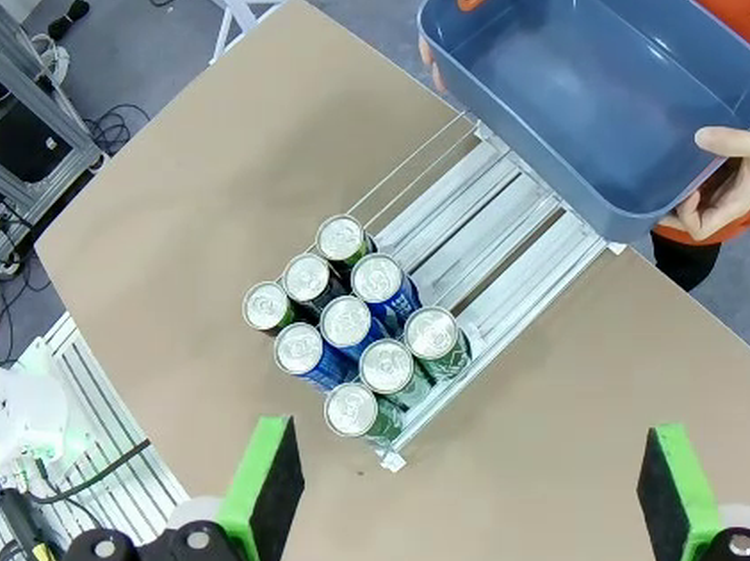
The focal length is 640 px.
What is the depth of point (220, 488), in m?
0.708
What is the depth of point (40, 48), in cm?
218.9
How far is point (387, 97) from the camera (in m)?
0.870
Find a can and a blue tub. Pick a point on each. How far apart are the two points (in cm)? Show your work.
Can: pixel (357, 412), depth ~ 57.8 cm
Blue tub: pixel (586, 59), depth ~ 60.8 cm
Offset in the image plane ~ 40.6 cm
Depth offset = 60.8 - 57.8 = 3.0 cm
Straight-line distance = sqrt(offset in the image plane**2 + depth offset**2) = sqrt(40.6**2 + 3.0**2) = 40.7 cm
